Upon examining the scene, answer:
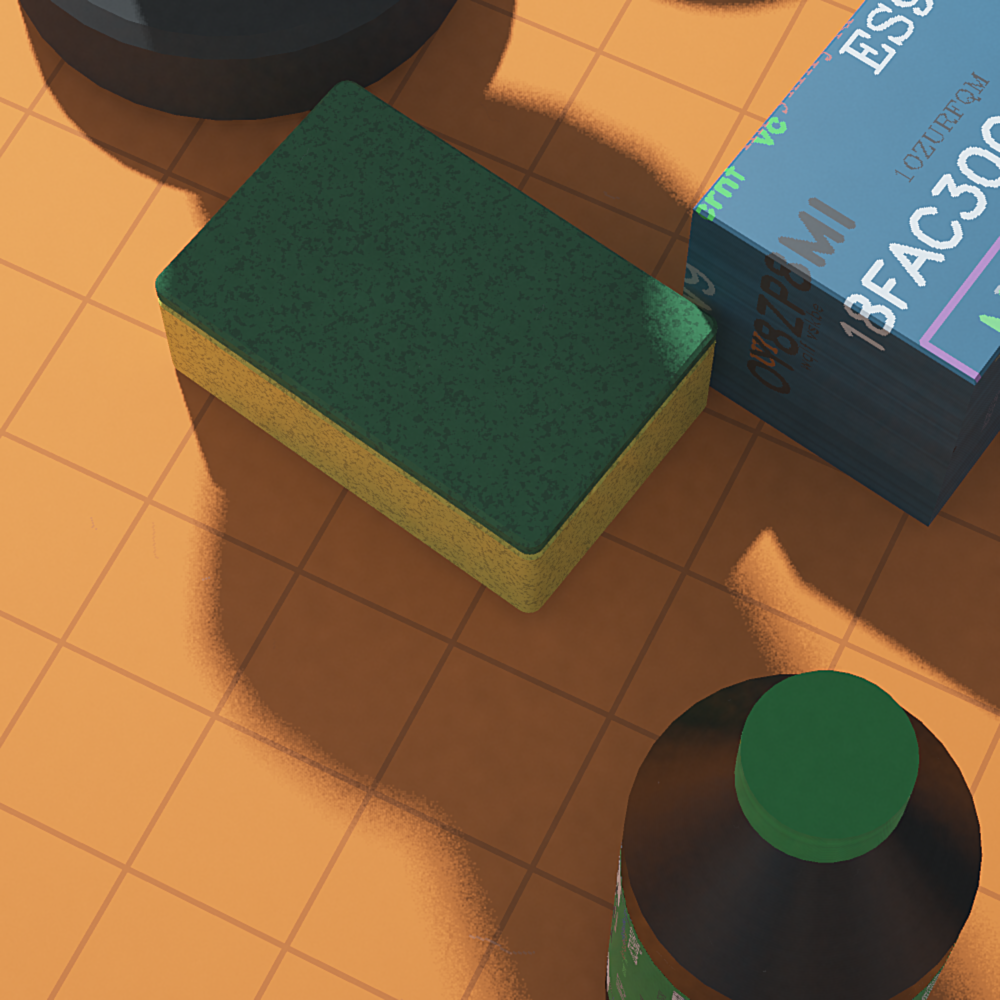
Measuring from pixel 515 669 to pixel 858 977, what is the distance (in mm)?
165

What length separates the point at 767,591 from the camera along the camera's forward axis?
0.652m

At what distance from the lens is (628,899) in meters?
0.518

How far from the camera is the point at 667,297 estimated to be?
63.9 cm

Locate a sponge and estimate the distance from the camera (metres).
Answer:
(437,342), 0.634 metres

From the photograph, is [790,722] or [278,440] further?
[278,440]

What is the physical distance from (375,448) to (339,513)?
0.038 meters

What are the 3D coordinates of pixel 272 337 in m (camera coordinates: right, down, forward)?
(-0.051, -0.037, 0.635)

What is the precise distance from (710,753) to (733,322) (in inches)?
6.46

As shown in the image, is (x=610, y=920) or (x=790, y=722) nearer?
(x=790, y=722)

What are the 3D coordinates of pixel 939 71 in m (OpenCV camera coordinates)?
(0.098, -0.095, 0.624)

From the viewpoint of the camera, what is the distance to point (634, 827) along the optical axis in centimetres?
51.2

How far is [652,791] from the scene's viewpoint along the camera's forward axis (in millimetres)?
511

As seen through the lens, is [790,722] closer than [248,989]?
Yes

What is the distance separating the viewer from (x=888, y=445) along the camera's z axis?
63.8 cm

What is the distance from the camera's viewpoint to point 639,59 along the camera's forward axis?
714 millimetres

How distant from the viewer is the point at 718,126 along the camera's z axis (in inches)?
27.76

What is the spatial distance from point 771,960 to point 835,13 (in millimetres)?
308
